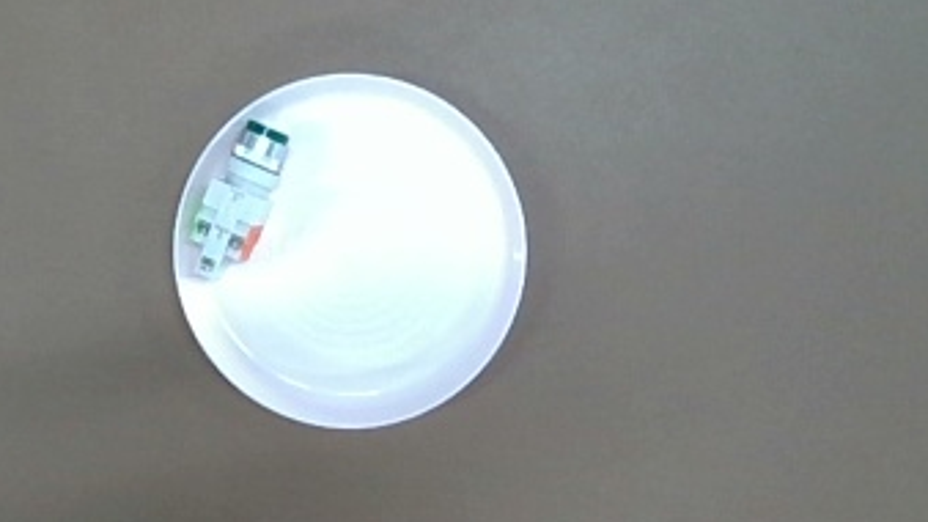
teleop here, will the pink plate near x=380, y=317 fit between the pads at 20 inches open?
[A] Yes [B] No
[A]
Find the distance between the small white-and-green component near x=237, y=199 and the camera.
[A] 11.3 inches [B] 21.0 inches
[B]
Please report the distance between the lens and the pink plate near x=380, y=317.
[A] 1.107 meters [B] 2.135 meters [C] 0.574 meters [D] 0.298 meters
[C]
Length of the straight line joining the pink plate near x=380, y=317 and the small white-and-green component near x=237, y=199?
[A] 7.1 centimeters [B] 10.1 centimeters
[B]
